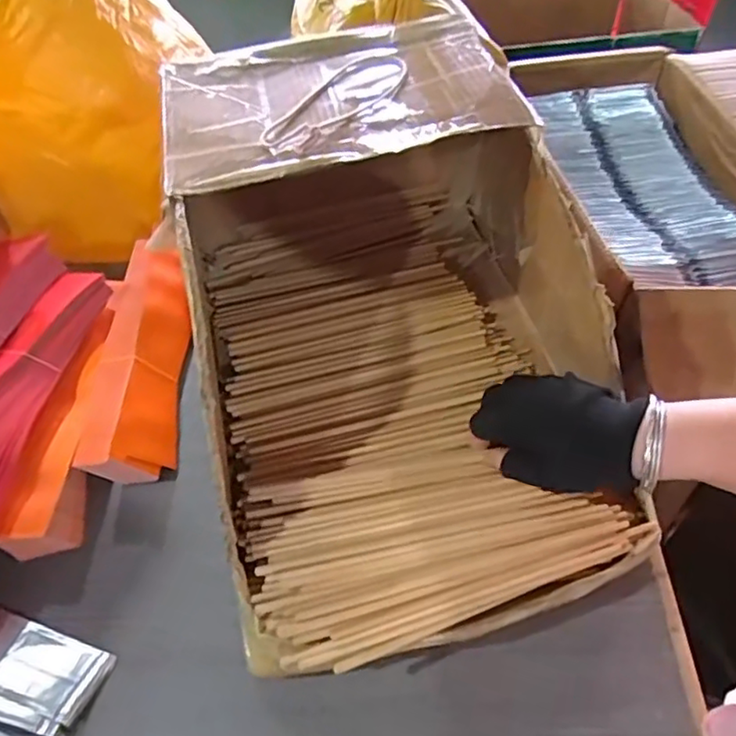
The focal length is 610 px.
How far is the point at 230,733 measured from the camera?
1.366 feet

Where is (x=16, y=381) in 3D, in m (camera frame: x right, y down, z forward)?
(-0.291, 0.010, 0.540)

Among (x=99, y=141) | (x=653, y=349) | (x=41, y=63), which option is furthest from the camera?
(x=99, y=141)

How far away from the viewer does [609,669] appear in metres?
0.421

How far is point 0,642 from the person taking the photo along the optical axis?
46.4 centimetres

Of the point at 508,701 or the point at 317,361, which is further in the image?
the point at 317,361

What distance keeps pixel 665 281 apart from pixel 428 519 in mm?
473

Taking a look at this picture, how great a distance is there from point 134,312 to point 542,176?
393 millimetres

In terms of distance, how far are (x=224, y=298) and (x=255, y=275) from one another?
47 mm

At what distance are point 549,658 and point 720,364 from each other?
344 mm

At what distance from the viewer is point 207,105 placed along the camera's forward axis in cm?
51.3

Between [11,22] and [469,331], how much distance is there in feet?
1.956

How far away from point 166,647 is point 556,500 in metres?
0.299

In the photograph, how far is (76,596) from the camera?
1.594ft

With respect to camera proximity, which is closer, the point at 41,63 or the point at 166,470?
the point at 166,470

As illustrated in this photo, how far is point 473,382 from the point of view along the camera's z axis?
0.541 metres

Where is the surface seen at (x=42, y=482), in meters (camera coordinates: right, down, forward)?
(-0.252, 0.089, 0.506)

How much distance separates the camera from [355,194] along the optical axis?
2.277 feet

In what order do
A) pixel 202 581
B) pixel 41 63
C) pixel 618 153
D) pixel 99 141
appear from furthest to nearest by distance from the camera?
pixel 618 153
pixel 99 141
pixel 41 63
pixel 202 581

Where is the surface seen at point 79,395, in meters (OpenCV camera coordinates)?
(-0.249, 0.022, 0.558)

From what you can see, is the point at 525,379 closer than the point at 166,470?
Yes

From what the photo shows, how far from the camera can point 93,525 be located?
516 mm

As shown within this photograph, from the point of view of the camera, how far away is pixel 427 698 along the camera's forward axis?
1.386 ft
